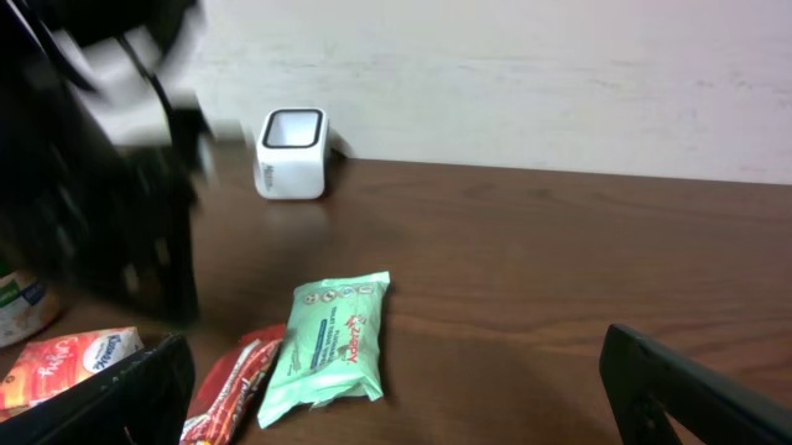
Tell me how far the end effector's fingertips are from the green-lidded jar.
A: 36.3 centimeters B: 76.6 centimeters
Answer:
A
